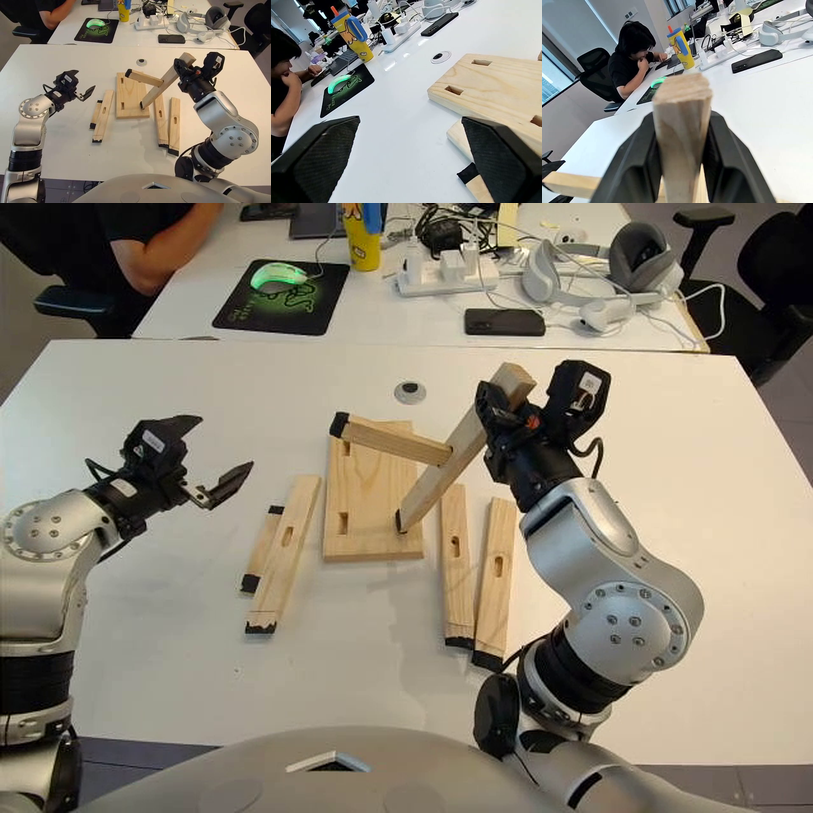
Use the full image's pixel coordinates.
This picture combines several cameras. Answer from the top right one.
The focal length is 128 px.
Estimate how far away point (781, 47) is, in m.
0.464
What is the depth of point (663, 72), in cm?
95.4
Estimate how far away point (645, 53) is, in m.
1.025
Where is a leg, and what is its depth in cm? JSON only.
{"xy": [682, 123], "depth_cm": 6.0}
